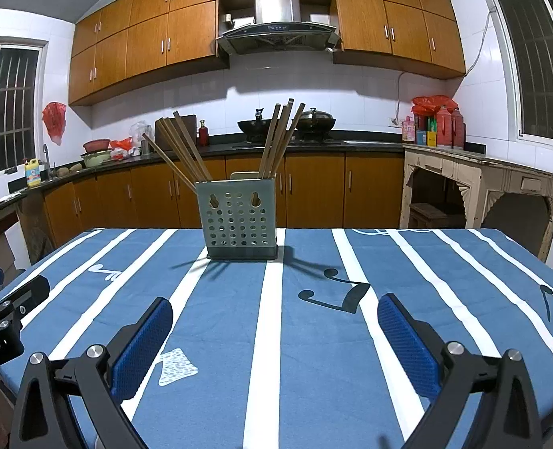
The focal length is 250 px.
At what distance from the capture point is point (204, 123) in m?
1.982

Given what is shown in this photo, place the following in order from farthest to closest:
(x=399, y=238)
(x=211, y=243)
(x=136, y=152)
(x=136, y=152) > (x=399, y=238) > (x=211, y=243)

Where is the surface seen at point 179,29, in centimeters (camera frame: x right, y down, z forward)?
(-75.7, -152.6, 136.3)

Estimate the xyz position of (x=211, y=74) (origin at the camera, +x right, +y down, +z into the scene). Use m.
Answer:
(-0.567, -1.330, 1.833)

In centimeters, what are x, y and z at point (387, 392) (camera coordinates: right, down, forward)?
(10.4, 15.7, 17.3)

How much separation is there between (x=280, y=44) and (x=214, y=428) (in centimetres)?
214.8

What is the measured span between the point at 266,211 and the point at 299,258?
0.344 ft

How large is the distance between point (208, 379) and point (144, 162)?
67.96 inches

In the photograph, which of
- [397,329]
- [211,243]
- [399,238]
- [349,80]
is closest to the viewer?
[397,329]

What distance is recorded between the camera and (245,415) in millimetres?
164

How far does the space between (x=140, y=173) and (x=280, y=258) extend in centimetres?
158.3

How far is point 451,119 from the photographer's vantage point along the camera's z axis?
1461mm

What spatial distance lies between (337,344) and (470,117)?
220.7cm

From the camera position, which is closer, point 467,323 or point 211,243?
point 467,323

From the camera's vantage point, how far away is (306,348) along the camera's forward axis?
240mm

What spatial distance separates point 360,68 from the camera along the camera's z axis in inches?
68.24

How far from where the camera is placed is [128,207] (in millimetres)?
1684

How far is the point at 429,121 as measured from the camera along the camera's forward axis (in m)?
1.697

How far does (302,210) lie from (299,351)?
4.634 ft

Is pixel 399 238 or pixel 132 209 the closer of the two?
pixel 399 238

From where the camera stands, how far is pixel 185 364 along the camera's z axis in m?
0.216

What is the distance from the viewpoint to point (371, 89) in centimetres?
179.2

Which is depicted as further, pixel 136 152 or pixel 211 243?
pixel 136 152
